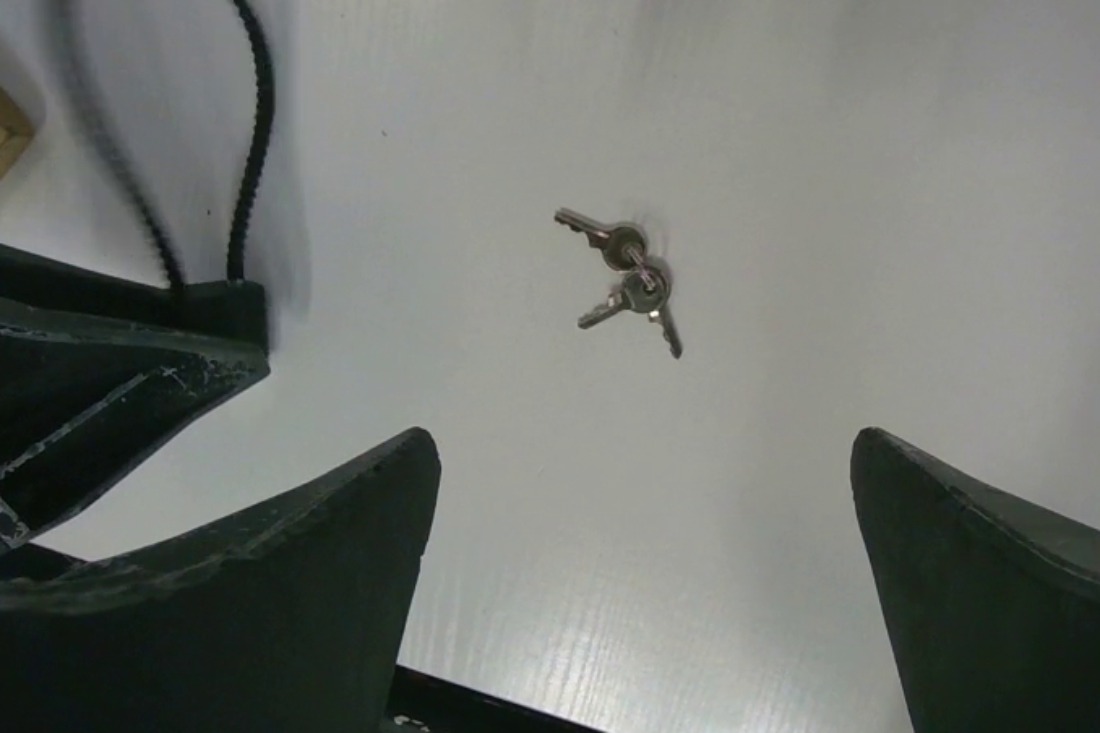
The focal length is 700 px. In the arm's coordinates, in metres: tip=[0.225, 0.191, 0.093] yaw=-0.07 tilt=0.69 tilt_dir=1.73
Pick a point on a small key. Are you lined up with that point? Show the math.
Small key: pixel (636, 297)
Spot straight below the gripper: (693, 357)
Error right in the image: about -0.018 m
Error up in the image: about 0.020 m
Image right, in the arm's axes = (cos(yaw), sin(yaw)) = (cos(-0.07), sin(-0.07)) = (0.998, -0.070)
Image up, in the arm's axes = (-sin(yaw), cos(yaw)) = (0.070, 0.998)
Move = error right * image right + error up * image up = -0.018 * (0.998, -0.070) + 0.020 * (0.070, 0.998) = (-0.017, 0.021) m
Goal = tip + move = (0.225, 0.191) + (-0.017, 0.021) = (0.208, 0.212) m
Distance to move = sqrt((-0.017)^2 + 0.021^2) = 0.027 m
Lined up (within 0.02 m)? 0.027 >= 0.02, so no
